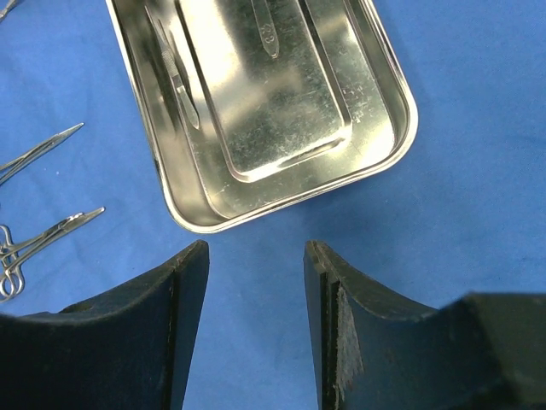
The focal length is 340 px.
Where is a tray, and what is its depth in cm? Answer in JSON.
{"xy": [275, 102], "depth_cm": 24.3}
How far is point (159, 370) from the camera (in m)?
0.080
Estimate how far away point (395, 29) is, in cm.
22.0
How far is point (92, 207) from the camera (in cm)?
28.5
